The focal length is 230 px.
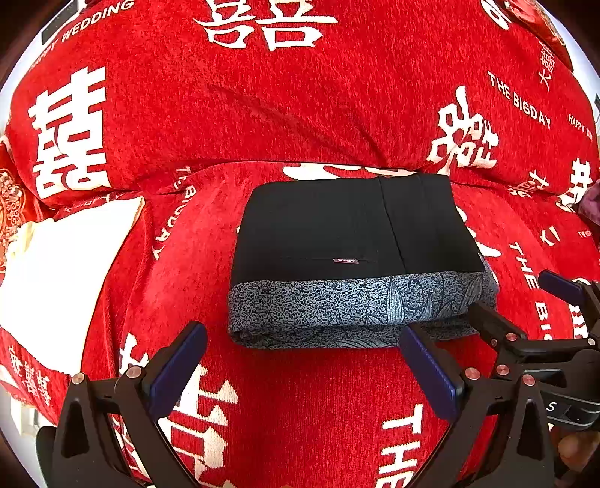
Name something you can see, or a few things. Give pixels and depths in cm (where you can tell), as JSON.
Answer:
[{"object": "red sofa cover", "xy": [263, 113], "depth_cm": 29.9}, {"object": "white cloth", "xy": [56, 270]}]

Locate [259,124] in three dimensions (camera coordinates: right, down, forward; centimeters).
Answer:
(-6.3, -20.5, 31.3)

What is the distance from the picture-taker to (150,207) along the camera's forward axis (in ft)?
1.159

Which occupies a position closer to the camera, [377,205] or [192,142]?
[377,205]

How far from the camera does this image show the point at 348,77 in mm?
265

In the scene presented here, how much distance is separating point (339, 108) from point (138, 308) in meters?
0.387

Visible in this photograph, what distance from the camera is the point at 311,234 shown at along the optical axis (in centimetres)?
20.5

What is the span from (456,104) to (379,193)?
0.275 meters

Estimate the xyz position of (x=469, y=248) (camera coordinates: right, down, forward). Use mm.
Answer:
(173, -10, 192)

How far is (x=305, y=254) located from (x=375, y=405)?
0.145 m

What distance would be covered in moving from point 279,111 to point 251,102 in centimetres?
4.5

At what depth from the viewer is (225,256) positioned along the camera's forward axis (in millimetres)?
269

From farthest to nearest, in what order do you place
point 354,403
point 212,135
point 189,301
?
point 212,135 → point 189,301 → point 354,403

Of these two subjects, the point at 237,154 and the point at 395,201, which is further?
the point at 237,154

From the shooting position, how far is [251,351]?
0.194m

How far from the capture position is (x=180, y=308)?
0.733 feet

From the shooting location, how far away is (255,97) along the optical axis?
0.921 ft

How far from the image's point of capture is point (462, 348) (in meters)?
0.182
